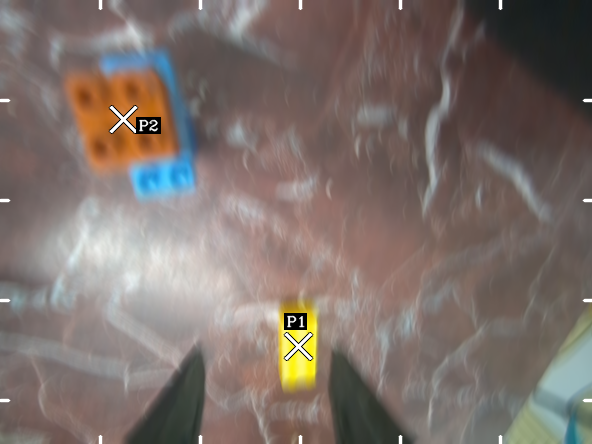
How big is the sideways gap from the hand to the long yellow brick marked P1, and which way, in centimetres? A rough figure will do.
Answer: 3 right
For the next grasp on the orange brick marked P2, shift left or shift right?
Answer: left
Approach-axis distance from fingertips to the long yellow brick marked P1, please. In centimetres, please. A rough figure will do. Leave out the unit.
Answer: 9
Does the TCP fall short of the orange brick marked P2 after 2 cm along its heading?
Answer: yes
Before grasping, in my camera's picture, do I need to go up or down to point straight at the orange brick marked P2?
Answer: up
